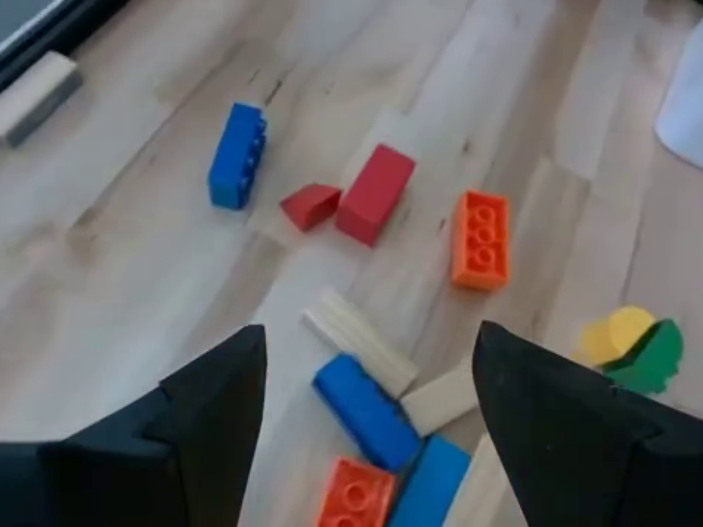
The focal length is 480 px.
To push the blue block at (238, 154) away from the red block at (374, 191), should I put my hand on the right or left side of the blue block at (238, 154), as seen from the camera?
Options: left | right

right

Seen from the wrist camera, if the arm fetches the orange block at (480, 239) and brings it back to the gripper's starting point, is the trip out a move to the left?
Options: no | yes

no

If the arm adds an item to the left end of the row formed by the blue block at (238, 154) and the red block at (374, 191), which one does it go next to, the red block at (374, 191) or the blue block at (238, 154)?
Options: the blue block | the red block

the blue block

